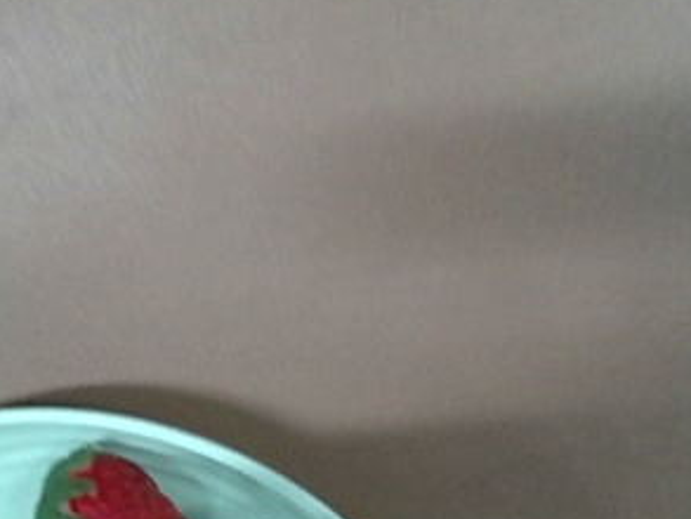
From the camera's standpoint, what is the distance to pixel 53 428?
209 millimetres

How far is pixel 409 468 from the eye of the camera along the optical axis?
0.741 ft

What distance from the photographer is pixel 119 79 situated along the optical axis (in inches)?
8.37

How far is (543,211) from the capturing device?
21.7 centimetres

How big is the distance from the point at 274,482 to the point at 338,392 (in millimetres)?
31

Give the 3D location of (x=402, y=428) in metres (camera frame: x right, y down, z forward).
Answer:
(0.013, 0.041, 0.224)

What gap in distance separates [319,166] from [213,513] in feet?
0.288

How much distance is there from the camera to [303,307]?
22.0 centimetres

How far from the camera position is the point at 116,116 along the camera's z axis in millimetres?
214

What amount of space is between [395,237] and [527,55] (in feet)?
0.165

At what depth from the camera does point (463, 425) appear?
22.4 cm

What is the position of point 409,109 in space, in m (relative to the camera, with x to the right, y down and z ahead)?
(0.014, -0.034, 0.214)

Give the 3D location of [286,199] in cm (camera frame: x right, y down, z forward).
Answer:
(-1.4, -1.4, 21.7)

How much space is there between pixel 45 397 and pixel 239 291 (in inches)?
2.25

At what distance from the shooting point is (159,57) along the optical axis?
0.695 ft

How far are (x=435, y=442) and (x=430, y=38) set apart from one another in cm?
9.6

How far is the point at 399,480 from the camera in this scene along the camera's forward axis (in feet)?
0.742

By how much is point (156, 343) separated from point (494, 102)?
98 mm
